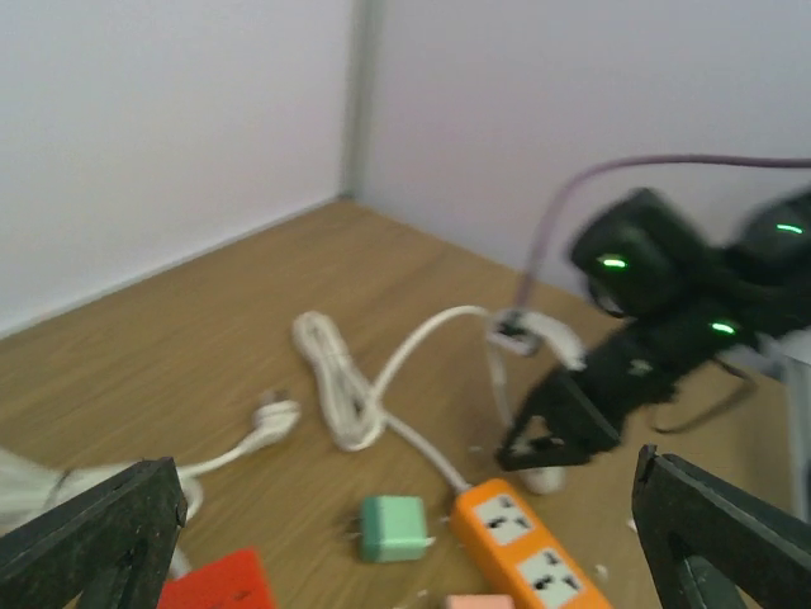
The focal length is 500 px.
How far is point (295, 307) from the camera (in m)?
0.59
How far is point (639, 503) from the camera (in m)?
0.10
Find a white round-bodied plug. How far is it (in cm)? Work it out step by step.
Location: (545, 481)
Edges: (522, 480), (564, 480)
Size in the image = 564 - 522 = 42 px
Physical size: about 3.8 cm
Distance = focal length * physical size / size in the image = 500 * 3.8 / 42 = 45.2 cm
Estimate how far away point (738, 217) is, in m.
0.61
